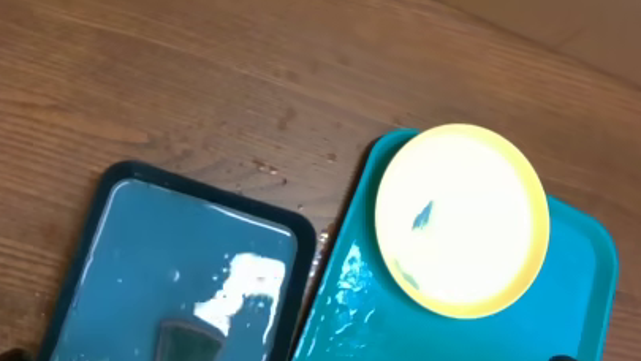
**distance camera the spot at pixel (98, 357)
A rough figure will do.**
The camera is 0.40 metres from the spot at pixel (98, 357).

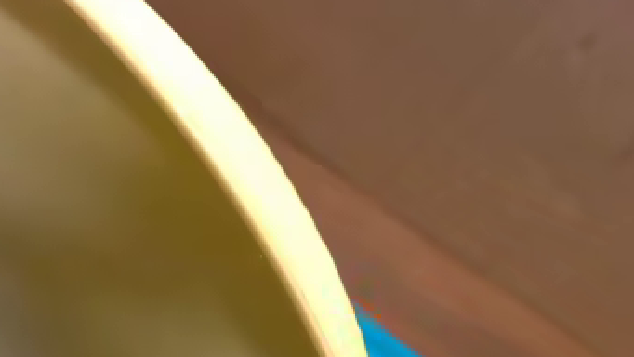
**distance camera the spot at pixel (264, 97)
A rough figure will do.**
The camera is 0.59 metres from the spot at pixel (264, 97).

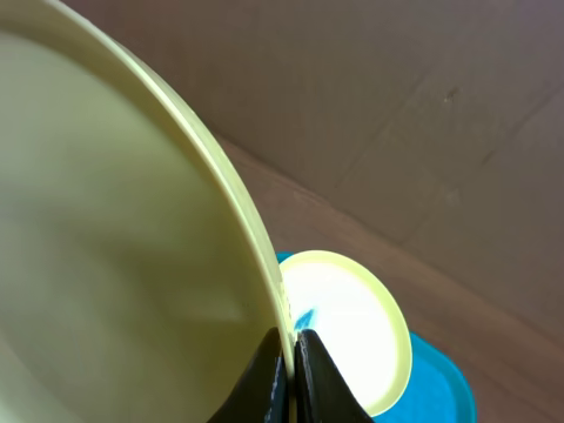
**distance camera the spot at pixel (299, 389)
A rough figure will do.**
The camera is 0.07 metres from the spot at pixel (299, 389).

